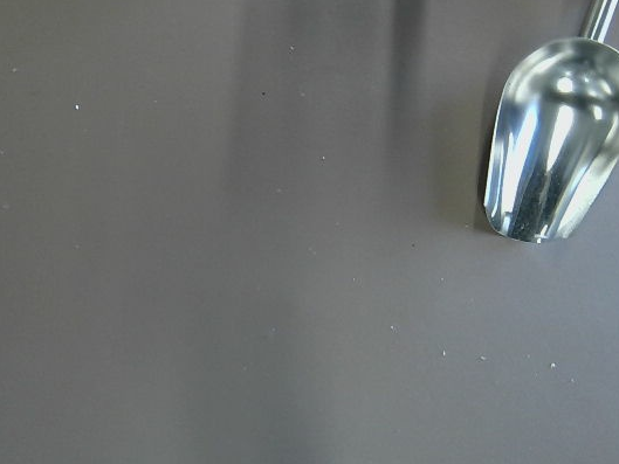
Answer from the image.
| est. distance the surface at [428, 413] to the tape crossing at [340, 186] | not in this picture |
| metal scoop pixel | [562, 151] |
